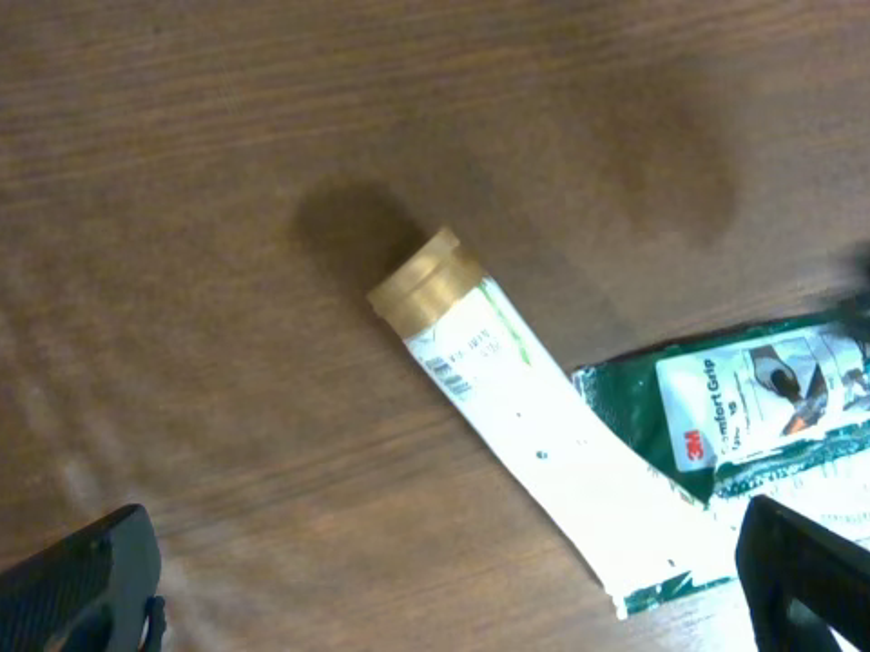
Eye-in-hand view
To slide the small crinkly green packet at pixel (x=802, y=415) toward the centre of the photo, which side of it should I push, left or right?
right
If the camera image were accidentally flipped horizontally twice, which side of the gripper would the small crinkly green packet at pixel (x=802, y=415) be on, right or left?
right
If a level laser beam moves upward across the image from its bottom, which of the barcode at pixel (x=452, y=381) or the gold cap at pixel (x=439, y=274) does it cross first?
the barcode
